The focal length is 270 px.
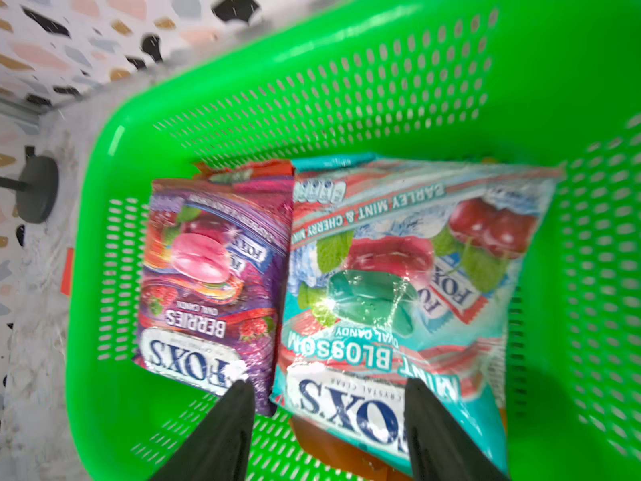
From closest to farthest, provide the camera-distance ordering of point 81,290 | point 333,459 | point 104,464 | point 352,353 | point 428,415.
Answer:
point 428,415
point 352,353
point 333,459
point 104,464
point 81,290

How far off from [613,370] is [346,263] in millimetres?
131

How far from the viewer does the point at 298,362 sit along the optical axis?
15.4 centimetres

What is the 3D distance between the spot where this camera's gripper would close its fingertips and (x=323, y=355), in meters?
0.05

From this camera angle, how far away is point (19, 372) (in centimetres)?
49.1

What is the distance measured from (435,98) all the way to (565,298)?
5.17 inches

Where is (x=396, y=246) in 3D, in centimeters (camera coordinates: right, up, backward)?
(3.6, -0.3, -12.7)

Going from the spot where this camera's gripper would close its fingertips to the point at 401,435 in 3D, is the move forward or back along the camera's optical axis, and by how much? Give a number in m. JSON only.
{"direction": "forward", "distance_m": 0.035}

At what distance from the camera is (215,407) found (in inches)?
3.19

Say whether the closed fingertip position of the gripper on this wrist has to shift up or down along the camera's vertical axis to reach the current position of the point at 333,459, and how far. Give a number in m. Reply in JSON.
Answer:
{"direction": "down", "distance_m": 0.075}

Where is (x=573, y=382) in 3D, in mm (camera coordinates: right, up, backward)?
(138, -72, -142)

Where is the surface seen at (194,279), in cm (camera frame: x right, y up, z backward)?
(-9.1, -2.6, -20.0)

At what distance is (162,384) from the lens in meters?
0.24

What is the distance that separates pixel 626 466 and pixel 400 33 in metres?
0.21

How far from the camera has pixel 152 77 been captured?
39.0 cm

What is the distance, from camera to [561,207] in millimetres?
148

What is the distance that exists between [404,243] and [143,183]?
0.24 meters

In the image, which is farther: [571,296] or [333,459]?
[333,459]

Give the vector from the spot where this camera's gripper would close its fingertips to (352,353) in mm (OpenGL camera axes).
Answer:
(13, -5, -45)

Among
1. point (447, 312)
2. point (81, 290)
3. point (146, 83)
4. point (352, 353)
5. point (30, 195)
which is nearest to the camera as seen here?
point (447, 312)

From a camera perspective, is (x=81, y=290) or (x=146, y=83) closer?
(x=81, y=290)

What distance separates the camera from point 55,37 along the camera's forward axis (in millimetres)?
381

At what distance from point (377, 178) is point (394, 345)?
78mm

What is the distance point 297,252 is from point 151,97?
0.546 ft

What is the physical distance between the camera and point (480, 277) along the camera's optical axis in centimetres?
11.3

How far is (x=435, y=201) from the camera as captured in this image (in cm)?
12.0

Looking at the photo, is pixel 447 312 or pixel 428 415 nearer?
pixel 428 415
